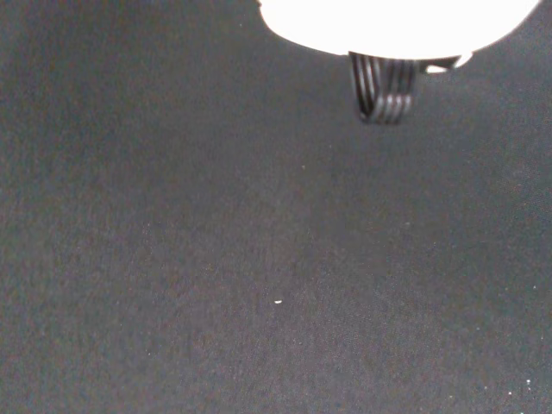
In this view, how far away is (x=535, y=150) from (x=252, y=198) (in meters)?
0.128

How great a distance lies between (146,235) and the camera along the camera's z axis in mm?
249

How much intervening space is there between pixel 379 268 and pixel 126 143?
0.431 ft

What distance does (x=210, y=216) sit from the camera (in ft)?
0.810

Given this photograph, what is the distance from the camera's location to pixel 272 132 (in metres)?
0.242

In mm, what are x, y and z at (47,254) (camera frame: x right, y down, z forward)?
(-110, 22, 253)

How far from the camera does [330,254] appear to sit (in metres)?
0.245

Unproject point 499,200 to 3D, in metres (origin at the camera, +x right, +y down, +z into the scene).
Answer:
(0.099, -0.003, 0.239)

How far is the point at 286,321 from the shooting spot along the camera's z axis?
248 millimetres

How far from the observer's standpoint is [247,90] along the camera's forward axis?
0.242 meters

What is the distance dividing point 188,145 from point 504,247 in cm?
15.2

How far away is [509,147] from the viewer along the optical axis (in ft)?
0.778

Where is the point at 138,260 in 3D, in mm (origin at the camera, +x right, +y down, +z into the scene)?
(-66, 25, 250)

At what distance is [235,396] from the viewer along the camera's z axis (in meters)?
0.251

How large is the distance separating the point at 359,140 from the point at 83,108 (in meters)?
0.129

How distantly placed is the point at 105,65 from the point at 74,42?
1.8 cm

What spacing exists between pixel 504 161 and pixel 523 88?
0.033 metres

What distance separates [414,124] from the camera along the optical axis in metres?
0.239
